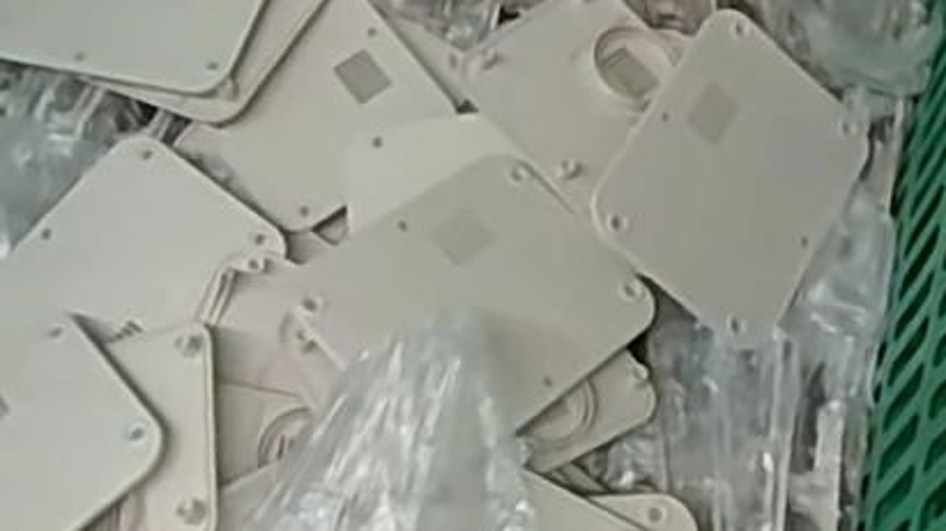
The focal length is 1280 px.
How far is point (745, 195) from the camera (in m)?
0.540
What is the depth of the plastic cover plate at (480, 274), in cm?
49.1
